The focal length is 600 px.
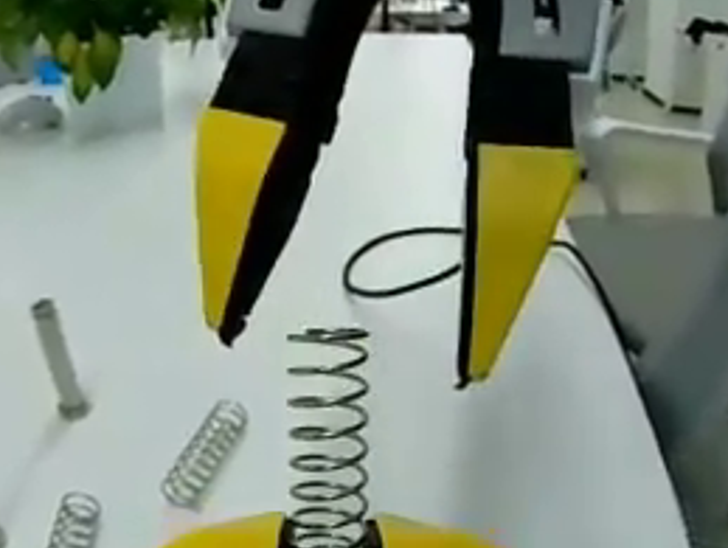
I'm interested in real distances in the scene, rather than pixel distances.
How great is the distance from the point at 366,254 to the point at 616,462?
0.221m

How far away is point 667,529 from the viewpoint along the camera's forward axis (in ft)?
0.622

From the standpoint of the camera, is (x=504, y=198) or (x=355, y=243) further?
(x=355, y=243)

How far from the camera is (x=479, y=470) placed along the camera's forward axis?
226mm

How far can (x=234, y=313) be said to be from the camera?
0.411 feet

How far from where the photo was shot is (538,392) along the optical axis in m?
0.268

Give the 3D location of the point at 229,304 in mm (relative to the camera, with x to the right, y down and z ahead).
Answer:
(-28, 7, 122)

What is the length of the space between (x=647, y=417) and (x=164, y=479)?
0.227 meters

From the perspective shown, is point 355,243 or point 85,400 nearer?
point 85,400

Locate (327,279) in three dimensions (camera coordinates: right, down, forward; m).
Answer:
(-0.023, 0.004, 0.366)

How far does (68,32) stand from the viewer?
61.1cm

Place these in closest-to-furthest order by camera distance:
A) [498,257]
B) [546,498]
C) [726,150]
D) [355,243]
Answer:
1. [498,257]
2. [546,498]
3. [355,243]
4. [726,150]

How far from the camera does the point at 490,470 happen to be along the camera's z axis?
226mm

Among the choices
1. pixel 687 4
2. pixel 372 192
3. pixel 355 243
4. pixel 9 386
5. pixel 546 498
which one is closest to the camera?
pixel 546 498

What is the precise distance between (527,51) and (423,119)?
2.069 ft

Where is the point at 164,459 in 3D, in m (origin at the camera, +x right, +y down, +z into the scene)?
(-0.082, 0.078, 0.230)

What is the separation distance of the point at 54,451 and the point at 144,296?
0.452 feet

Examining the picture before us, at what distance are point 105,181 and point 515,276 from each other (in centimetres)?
53.5

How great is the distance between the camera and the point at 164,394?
0.267m

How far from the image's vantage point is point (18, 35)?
2.106 feet

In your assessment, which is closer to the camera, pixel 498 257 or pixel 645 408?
pixel 498 257

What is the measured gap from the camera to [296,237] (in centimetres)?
42.2

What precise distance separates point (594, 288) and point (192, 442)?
253 mm
